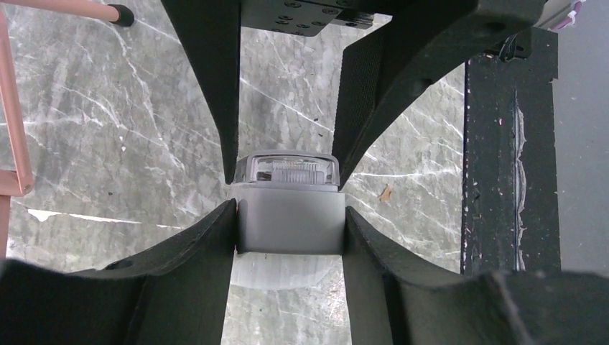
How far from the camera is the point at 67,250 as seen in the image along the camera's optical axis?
0.913ft

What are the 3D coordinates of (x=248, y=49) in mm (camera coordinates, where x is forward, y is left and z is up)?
(337, 60, 137)

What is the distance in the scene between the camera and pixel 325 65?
348 mm

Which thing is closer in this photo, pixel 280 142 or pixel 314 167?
pixel 314 167

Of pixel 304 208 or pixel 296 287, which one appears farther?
pixel 296 287

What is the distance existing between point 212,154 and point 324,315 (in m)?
0.19

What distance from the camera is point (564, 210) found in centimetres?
35.7

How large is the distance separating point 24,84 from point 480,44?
38.5 centimetres

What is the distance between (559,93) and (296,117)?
334 millimetres

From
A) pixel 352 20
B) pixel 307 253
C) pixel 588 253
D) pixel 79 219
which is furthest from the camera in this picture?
pixel 588 253

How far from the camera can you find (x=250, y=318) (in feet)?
0.96

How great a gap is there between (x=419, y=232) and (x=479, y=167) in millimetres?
107

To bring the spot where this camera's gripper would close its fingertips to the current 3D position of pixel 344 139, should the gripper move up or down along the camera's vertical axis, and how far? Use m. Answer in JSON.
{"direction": "up", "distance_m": 0.035}

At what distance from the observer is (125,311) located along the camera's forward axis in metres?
0.06

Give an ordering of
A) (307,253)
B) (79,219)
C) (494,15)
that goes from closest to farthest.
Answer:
1. (494,15)
2. (307,253)
3. (79,219)

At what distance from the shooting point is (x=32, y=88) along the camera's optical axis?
0.30m

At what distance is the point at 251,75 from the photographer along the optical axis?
1.092 feet

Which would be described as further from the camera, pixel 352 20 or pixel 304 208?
pixel 352 20

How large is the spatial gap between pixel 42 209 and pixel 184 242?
0.903ft

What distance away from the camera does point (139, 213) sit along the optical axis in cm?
29.3

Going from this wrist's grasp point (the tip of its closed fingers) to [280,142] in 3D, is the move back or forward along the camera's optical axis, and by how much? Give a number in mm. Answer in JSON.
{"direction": "forward", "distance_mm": 176}

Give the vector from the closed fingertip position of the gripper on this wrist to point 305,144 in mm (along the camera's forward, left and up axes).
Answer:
(179, -8, 49)

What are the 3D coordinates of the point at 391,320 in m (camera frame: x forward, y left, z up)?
(0.068, -0.019, -0.032)

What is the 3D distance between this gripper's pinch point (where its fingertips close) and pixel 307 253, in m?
0.04

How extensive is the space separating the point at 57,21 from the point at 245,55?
19.1 cm

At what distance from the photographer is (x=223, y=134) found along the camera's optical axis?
0.13 metres

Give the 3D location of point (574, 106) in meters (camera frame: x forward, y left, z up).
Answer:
(0.385, -0.340, 0.086)
